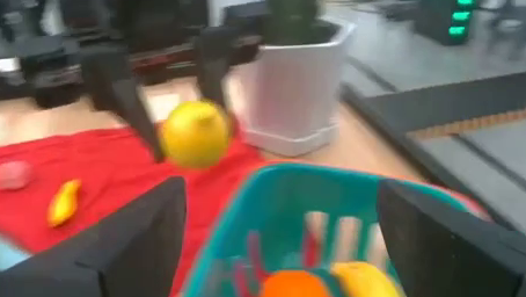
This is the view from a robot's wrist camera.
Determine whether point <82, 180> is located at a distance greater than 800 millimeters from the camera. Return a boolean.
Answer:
false
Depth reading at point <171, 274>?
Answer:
93 millimeters
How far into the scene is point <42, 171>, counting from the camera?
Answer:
432 millimeters
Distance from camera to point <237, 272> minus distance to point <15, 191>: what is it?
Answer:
-131 millimeters
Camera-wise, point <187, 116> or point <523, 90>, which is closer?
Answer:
point <187, 116>
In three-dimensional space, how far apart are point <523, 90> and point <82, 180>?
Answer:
2820 millimeters
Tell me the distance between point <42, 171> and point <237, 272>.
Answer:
296 millimeters
